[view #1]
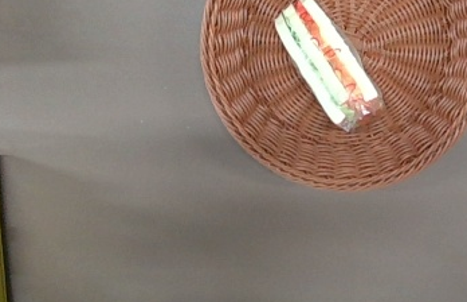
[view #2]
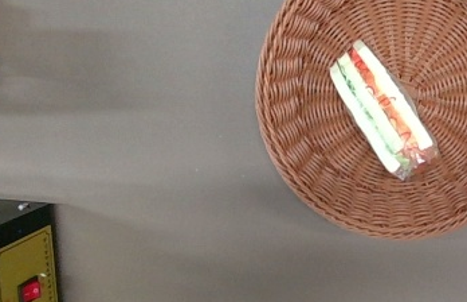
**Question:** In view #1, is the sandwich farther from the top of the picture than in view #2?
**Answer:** No

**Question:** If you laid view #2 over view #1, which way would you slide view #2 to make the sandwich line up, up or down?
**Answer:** Up

